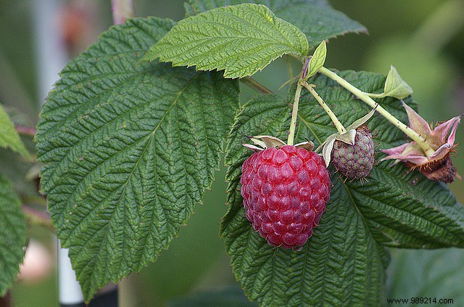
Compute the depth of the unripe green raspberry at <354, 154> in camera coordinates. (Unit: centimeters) 16.6 centimeters
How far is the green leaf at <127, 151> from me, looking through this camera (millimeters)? 184 millimeters
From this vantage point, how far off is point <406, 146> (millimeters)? 181 millimeters
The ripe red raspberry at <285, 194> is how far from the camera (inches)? 6.7 inches
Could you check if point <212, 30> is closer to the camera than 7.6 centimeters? no
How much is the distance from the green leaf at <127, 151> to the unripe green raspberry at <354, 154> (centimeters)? 5.5 centimeters
